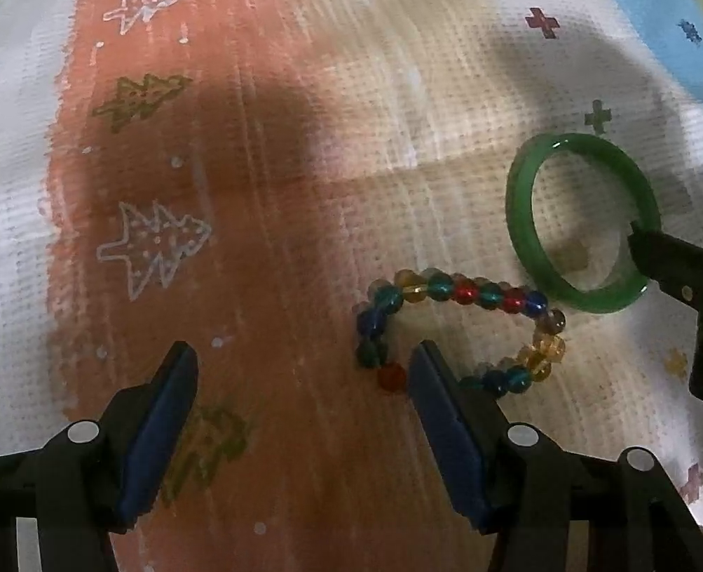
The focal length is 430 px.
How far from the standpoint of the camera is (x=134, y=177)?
0.139m

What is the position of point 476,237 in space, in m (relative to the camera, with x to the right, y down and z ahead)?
(0.044, -0.016, 0.148)

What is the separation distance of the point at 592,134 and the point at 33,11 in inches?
11.63

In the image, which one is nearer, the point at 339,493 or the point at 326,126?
the point at 339,493

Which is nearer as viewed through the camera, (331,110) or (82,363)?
(82,363)

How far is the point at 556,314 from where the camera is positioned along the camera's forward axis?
14.4 cm

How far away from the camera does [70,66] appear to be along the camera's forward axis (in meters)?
0.148

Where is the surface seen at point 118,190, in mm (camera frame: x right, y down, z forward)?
(-84, -34, 137)

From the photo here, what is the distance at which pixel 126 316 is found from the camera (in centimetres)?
12.9

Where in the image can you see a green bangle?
(583, 222)

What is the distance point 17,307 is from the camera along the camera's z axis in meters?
0.123

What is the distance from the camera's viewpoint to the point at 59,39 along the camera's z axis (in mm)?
151

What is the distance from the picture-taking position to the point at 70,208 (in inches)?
5.25

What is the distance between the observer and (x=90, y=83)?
0.481 ft

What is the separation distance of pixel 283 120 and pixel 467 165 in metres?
0.071

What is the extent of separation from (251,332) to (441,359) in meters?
0.060

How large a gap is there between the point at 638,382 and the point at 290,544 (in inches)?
5.48

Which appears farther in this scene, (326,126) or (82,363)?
(326,126)
